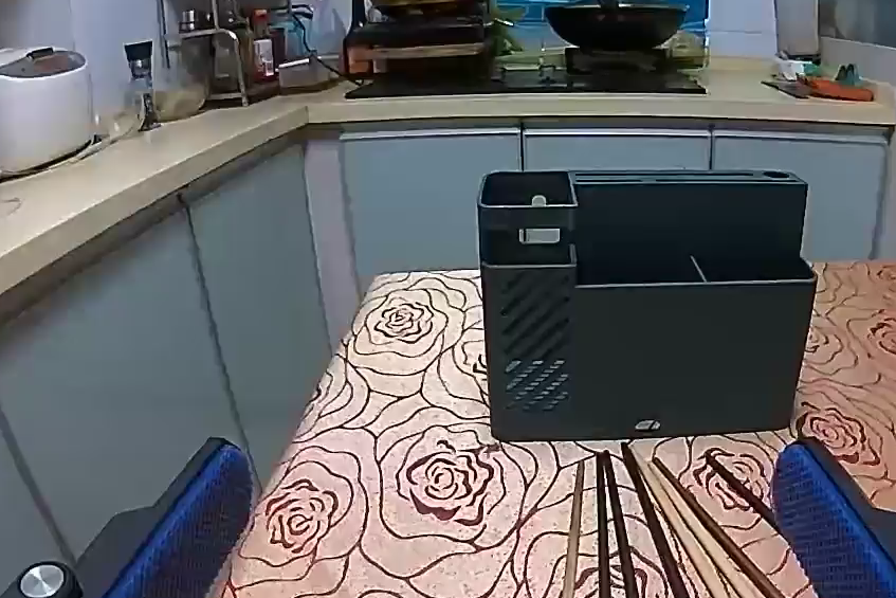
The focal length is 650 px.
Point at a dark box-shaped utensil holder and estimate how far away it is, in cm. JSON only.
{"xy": [645, 302], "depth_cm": 37.9}
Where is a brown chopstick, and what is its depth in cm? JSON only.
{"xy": [627, 569], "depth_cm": 30.9}
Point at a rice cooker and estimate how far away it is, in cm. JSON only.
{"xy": [17, 106], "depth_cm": 80.1}
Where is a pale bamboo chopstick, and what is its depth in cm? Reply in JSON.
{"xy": [569, 583], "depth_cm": 30.1}
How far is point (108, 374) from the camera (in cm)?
67.3
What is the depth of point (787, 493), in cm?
10.2
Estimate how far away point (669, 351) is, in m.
0.393
